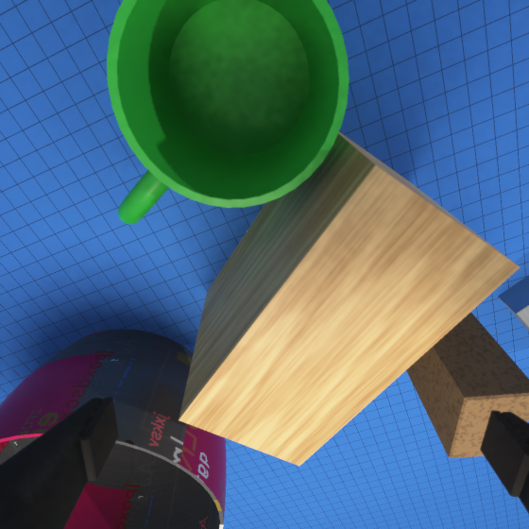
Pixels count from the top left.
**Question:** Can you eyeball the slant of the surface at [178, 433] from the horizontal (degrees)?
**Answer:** 88°

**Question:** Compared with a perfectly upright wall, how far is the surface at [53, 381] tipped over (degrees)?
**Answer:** 4°

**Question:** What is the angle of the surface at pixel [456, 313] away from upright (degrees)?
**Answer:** 90°

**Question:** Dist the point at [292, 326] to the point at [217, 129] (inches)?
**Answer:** 4.4 inches

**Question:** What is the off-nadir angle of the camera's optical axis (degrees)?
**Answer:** 29°

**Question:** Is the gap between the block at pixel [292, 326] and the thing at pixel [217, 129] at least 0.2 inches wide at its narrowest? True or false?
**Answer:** true

